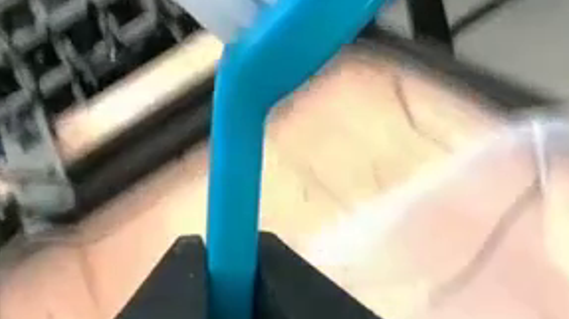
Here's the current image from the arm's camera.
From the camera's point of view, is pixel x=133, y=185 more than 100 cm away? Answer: no
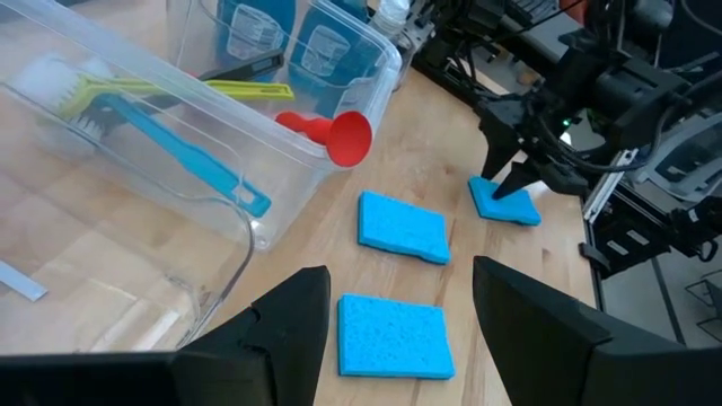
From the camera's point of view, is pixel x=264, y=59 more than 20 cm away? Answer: yes
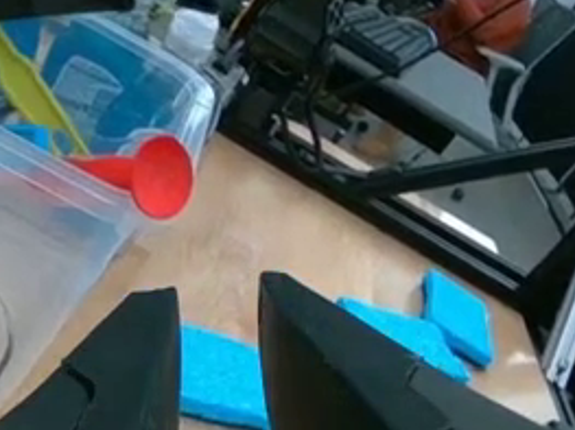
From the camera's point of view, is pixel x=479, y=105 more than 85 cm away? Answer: yes
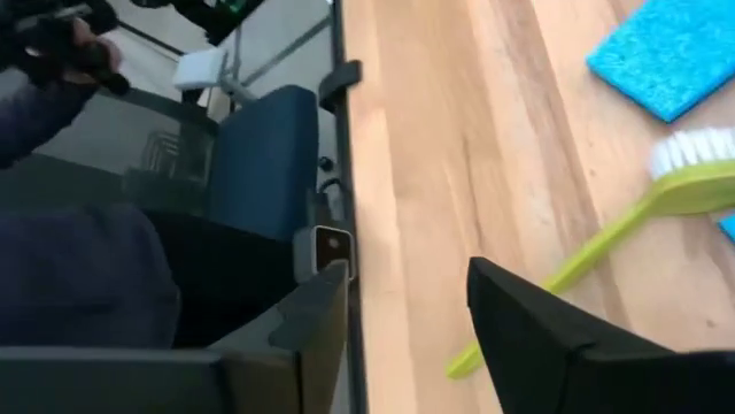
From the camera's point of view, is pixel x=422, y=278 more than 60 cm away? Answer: no
